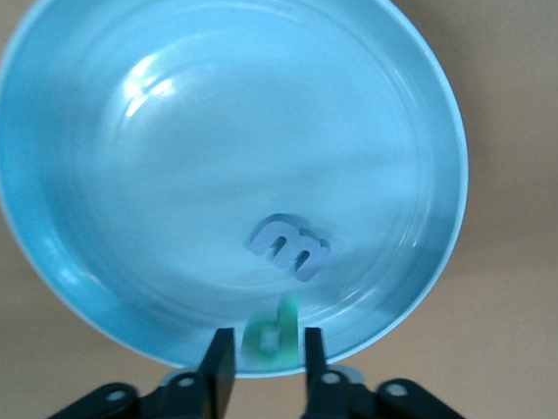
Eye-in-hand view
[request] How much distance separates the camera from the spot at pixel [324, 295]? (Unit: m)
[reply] That's 0.197 m.
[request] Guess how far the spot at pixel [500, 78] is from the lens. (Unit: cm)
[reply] Somewhere near 15.5 cm.
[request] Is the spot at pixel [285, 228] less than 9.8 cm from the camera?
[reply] No.
